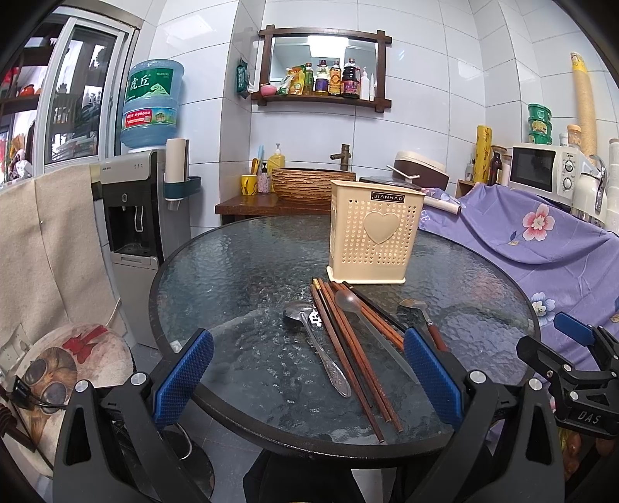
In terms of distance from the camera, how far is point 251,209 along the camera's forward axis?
0.92 meters

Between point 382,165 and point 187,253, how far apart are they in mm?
1157

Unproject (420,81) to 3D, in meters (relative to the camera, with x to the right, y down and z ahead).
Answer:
(0.658, -1.058, 0.991)

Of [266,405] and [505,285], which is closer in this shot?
[266,405]

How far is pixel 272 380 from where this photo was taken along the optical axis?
0.20 m

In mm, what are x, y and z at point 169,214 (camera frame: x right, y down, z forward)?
(-562, -186, 827)

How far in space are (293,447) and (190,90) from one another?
47.88 inches

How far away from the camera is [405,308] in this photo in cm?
32.0

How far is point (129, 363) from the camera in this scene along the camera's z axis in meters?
0.29

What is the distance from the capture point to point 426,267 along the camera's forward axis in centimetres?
45.8

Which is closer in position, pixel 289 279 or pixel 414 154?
pixel 289 279

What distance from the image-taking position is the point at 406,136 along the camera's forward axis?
114.9cm

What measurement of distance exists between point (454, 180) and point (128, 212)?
5.669ft

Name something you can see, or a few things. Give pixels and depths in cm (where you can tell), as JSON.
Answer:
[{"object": "metal spoon", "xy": [317, 344], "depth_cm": 24.6}, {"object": "clear spoon", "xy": [347, 301]}, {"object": "round glass table", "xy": [232, 271]}, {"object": "cream perforated utensil holder", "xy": [373, 232], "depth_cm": 34.0}, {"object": "sink counter", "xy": [271, 201], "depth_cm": 99.6}, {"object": "water dispenser", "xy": [135, 209]}]

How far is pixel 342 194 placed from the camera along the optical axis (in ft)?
1.03

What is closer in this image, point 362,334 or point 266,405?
point 266,405

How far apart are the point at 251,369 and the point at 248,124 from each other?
1.31m

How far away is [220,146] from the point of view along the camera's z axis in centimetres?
87.8
